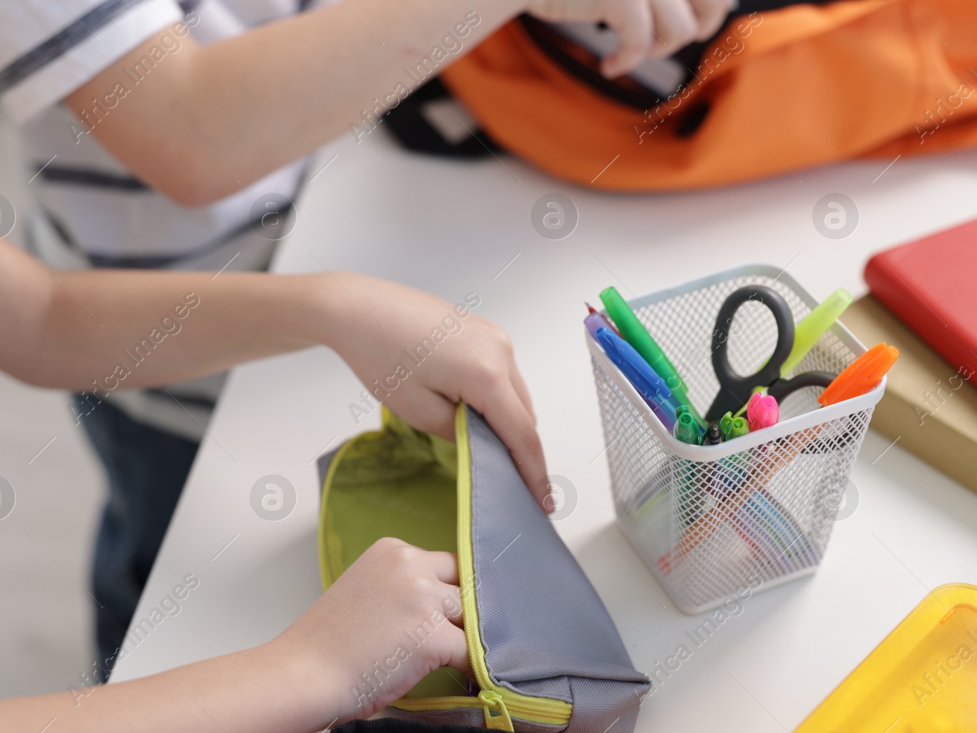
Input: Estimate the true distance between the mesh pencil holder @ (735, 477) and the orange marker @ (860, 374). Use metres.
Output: 0.049 metres
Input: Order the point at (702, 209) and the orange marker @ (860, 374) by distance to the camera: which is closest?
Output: the orange marker @ (860, 374)
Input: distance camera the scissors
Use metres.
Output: 0.411 metres
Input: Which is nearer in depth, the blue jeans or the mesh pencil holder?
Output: the mesh pencil holder
